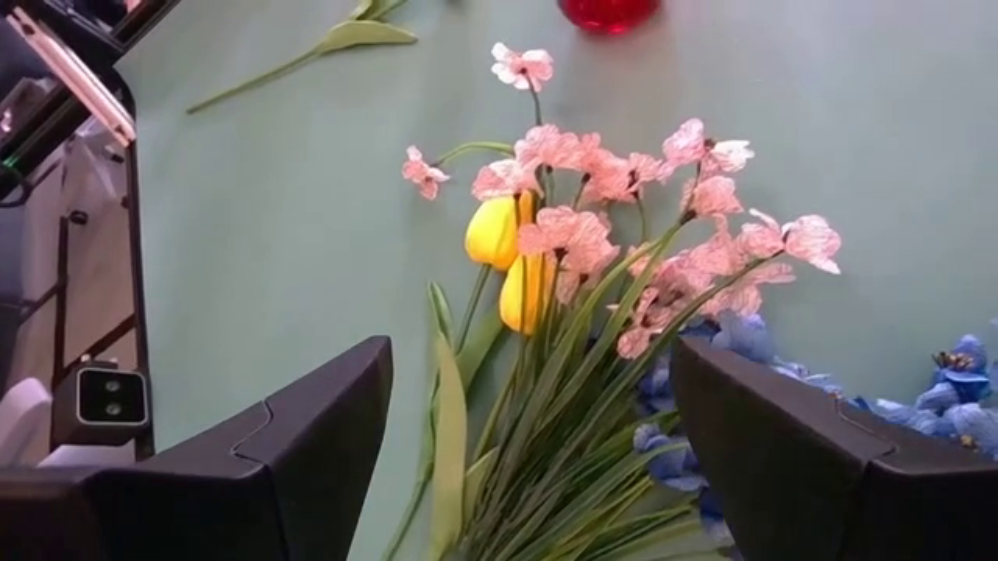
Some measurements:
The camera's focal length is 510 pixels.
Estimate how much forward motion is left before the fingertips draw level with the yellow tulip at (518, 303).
roughly 0.119m
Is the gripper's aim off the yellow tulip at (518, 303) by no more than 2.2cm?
nope
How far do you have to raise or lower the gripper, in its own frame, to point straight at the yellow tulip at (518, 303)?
0.038m down
